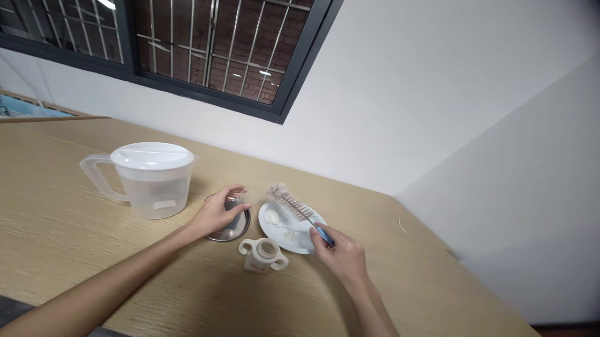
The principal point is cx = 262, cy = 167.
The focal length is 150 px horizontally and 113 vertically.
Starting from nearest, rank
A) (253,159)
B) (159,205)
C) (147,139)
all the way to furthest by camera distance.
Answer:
1. (159,205)
2. (253,159)
3. (147,139)

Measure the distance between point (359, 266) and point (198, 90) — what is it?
103.6 cm

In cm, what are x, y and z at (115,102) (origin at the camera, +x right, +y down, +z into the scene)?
(-115.8, -68.3, 114.2)

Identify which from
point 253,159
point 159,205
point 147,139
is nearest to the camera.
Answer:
point 159,205

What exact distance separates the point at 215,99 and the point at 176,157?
2.118 ft

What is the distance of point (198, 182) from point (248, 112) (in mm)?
528

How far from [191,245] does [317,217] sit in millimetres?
347

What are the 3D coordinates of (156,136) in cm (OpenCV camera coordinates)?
(-63.5, -24.9, 87.0)

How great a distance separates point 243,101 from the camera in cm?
75.7

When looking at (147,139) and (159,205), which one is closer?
(159,205)

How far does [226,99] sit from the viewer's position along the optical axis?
29.89 inches

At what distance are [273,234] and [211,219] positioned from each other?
0.201 m

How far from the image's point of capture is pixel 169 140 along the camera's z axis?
879 mm

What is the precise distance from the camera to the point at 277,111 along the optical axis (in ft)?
2.471

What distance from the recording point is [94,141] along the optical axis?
0.882m

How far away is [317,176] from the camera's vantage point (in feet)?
2.471

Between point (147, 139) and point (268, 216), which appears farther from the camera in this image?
point (147, 139)

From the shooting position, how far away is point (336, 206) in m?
0.610

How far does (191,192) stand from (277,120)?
0.599 m

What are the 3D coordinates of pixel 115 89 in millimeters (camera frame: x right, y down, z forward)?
(-1138, -800, 1119)

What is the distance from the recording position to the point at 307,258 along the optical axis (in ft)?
1.154

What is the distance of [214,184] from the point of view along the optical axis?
0.550 m
